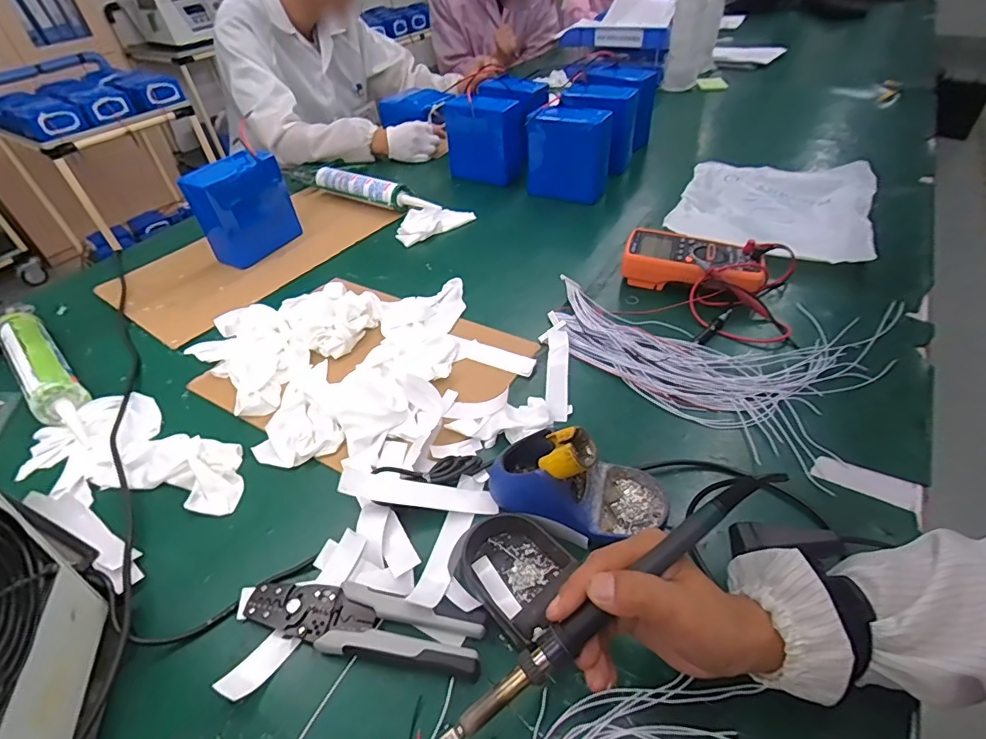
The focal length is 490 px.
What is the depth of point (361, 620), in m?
0.383
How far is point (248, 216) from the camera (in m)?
0.782
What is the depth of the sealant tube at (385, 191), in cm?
95.1
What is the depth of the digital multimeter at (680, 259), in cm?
70.7
